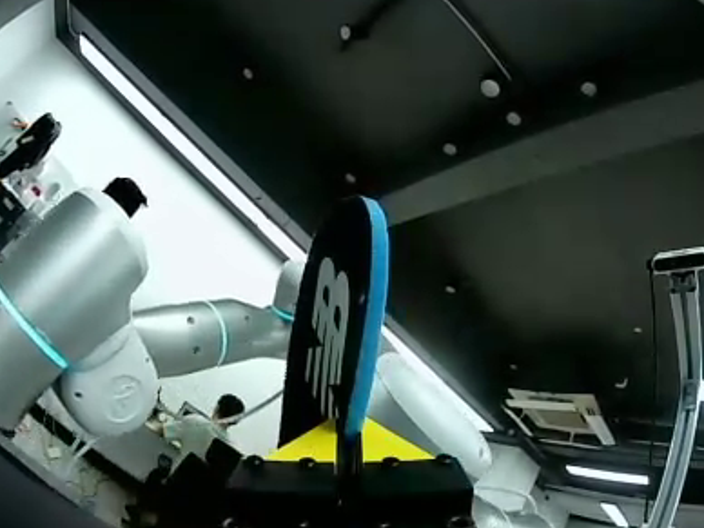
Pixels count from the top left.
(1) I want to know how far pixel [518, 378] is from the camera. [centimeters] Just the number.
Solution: 400.2
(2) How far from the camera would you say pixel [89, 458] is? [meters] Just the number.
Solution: 2.319
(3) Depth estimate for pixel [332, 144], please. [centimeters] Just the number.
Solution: 325.9
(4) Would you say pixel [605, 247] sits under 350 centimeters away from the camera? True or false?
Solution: true
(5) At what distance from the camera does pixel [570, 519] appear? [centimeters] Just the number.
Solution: 465.0
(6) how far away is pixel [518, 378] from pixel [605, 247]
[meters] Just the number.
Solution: 2.235
